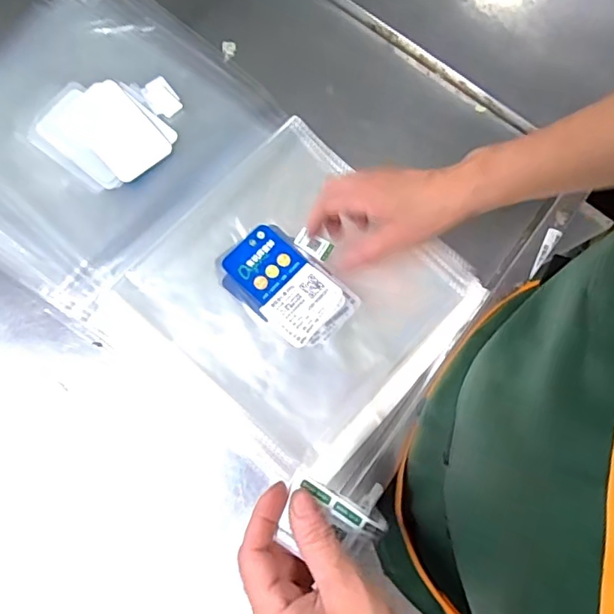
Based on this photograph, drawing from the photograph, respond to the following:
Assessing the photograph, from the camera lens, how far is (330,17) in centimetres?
58.5

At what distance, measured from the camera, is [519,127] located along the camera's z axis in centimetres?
55.2

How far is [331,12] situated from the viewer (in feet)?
1.92

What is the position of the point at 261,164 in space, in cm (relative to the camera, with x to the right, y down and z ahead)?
(-4.6, -14.4, 52.3)

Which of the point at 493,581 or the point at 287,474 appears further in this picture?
the point at 287,474

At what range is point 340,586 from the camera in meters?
0.26

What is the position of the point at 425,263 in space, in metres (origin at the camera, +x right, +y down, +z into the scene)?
(0.116, -0.043, 0.502)

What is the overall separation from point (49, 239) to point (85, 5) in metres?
0.27

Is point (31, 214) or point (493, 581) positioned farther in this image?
point (31, 214)

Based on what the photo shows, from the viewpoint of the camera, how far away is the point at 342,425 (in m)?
0.47

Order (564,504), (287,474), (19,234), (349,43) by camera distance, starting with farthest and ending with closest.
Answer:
(349,43) > (19,234) > (287,474) > (564,504)

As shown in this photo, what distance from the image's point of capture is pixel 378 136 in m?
0.55

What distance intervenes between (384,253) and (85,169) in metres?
0.31

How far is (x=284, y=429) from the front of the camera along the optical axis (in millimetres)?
464

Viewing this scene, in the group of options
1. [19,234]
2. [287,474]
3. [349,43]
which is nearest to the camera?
[287,474]

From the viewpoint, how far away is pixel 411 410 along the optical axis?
448 millimetres

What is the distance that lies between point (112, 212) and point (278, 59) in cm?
24.5

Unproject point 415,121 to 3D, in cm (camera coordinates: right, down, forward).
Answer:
(11.8, -20.3, 56.3)

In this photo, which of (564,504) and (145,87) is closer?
(564,504)

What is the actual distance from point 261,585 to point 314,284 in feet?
0.93

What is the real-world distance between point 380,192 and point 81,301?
0.956 ft

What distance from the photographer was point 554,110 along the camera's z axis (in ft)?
1.96

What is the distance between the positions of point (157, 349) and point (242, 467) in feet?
0.44
